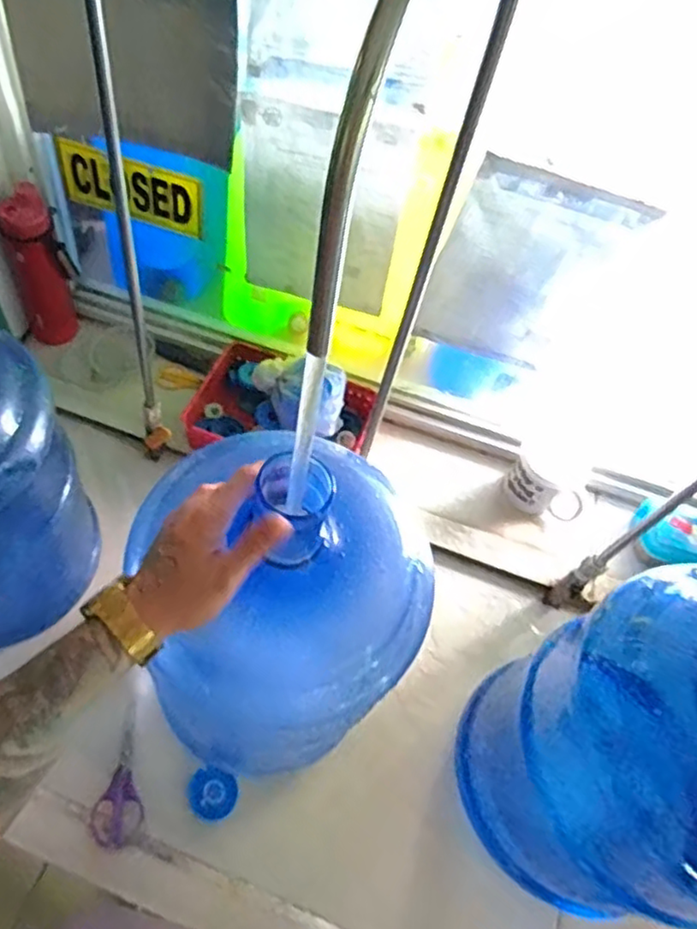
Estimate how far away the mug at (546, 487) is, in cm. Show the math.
Edge pixels: (503, 480), (585, 493)
Real size ≈ 12.5 cm
Size in the image = √((585 - 503)² + (493 - 480)²) = 83 px
Focal length ≈ 640 px
Distance from the camera = focal length × real size / size in the image = 640 × 12.5 / 83 = 96.4 cm
